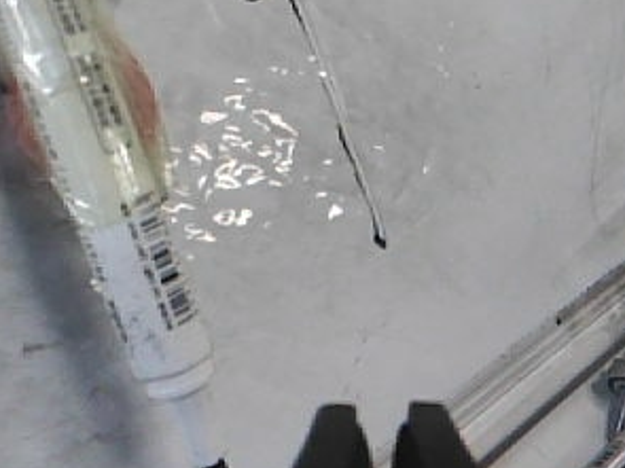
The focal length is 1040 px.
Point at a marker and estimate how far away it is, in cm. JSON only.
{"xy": [49, 34], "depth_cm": 17.3}
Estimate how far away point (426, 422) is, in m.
0.106
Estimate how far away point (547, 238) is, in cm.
30.2
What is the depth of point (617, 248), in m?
0.327
